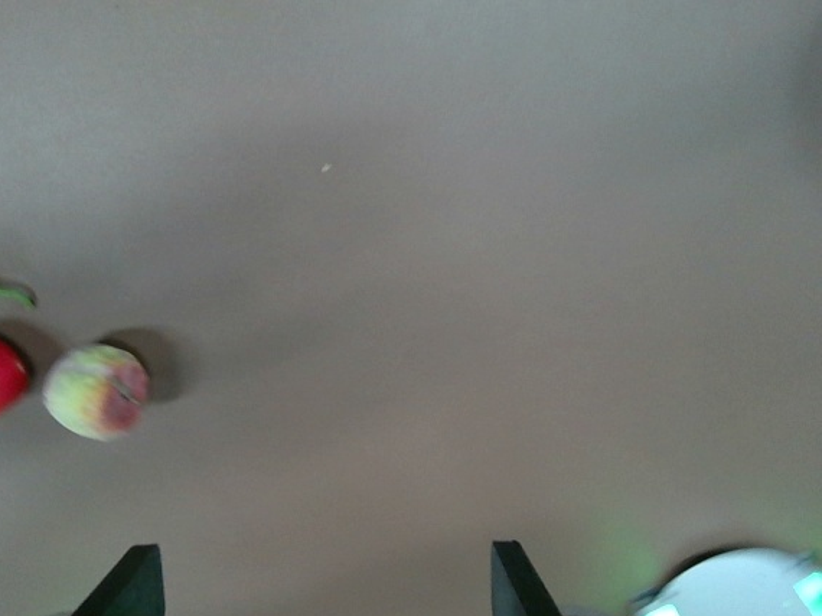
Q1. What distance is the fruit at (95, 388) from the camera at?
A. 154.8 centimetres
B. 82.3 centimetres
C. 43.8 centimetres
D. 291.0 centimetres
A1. C

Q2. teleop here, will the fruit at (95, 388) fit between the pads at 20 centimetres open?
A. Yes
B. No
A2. A

